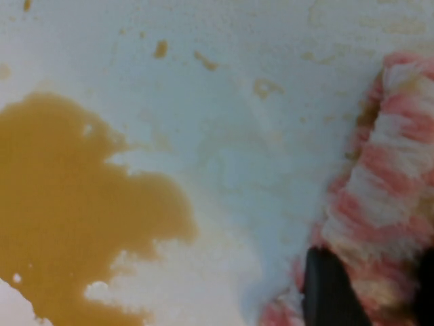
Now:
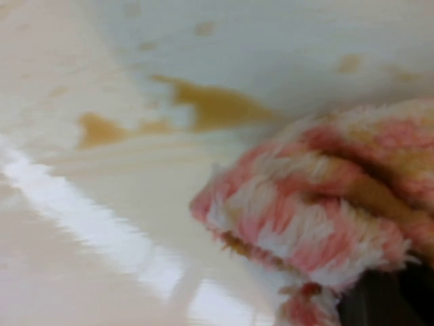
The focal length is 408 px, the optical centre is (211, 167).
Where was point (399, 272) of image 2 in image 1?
on the gripper
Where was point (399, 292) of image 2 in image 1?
on the gripper
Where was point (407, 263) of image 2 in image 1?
on the gripper
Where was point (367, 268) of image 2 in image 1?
on the gripper
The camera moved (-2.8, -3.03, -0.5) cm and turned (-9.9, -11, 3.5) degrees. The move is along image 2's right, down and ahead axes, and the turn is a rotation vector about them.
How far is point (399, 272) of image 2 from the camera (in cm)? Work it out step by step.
Match in image 1: it moves with the camera, so can't triangulate
Depth ~ 10.0 cm
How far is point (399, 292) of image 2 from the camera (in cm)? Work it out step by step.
Match in image 1: it moves with the camera, so can't triangulate
Depth ~ 9.2 cm
